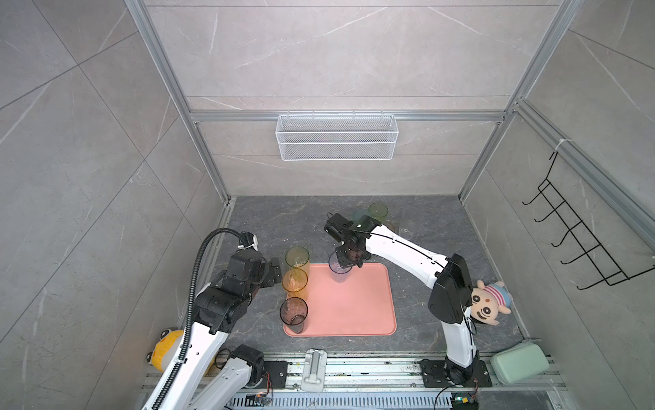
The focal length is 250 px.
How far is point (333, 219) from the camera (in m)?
0.692
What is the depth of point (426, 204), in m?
1.216
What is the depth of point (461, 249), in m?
1.052
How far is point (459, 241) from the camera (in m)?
1.070
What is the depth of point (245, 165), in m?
1.133
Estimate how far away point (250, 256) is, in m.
0.515
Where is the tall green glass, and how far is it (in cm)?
(294, 255), 86.3 cm
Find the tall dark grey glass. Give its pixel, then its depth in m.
(293, 314), 0.837 m
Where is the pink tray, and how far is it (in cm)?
(318, 306), 93.9 cm
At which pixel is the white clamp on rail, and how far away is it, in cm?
(313, 380), 71.8 cm
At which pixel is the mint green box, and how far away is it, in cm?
(504, 368), 72.4 cm
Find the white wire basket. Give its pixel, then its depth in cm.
(306, 142), 95.7 cm
